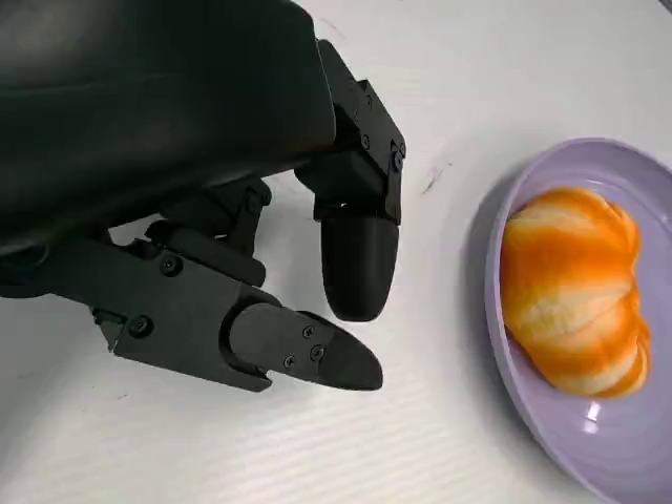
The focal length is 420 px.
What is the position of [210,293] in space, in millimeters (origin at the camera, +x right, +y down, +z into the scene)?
(-28, 9, 88)

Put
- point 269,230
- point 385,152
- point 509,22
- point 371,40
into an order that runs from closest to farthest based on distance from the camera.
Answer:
1. point 385,152
2. point 269,230
3. point 371,40
4. point 509,22

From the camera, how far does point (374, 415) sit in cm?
18.3

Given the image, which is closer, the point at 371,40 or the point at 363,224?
the point at 363,224

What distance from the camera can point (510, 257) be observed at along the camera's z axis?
7.58 inches

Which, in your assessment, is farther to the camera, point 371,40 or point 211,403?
point 371,40

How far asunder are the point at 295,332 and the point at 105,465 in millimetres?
104

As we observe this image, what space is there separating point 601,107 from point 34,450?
357 mm

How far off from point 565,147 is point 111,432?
243 millimetres

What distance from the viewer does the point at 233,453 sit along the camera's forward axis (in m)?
0.161

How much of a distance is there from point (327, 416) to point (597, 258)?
13.5cm

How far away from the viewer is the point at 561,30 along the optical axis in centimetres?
28.3

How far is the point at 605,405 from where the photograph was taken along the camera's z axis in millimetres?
223

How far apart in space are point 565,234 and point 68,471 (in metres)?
0.216

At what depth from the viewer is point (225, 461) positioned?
6.29 inches

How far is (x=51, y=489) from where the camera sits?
140mm

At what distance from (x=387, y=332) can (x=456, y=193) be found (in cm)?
8.5

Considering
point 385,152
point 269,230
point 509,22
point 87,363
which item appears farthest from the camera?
point 509,22

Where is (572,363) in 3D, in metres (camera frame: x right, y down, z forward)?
(0.102, 0.049, 0.181)

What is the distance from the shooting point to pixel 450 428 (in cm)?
19.4

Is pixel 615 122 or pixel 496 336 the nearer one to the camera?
pixel 496 336

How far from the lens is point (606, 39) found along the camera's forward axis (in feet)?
0.977

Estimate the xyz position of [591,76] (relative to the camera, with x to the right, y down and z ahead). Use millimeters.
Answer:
(173, -124, 283)
